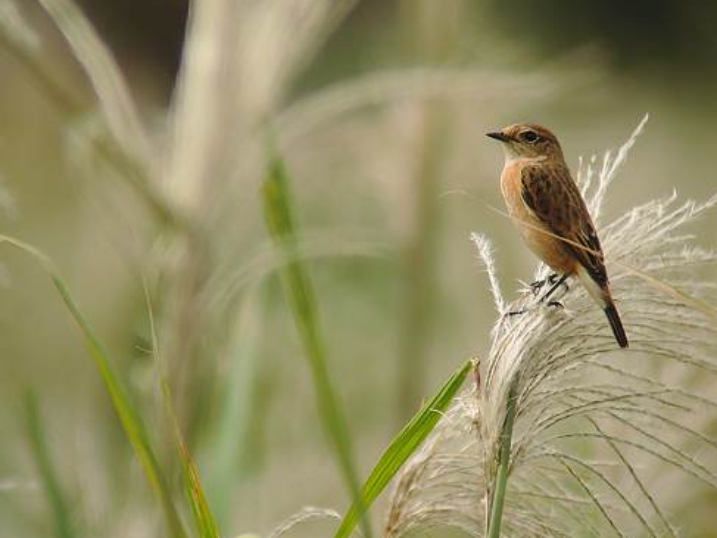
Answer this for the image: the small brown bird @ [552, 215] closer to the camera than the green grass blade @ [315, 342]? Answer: no
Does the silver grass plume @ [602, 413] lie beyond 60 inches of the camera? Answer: no
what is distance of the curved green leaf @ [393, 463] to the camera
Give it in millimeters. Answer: around 825 millimeters
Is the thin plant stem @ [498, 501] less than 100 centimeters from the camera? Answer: yes
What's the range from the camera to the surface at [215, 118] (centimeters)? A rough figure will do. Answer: around 89 centimeters
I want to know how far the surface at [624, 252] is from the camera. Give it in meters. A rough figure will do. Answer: around 0.81 meters
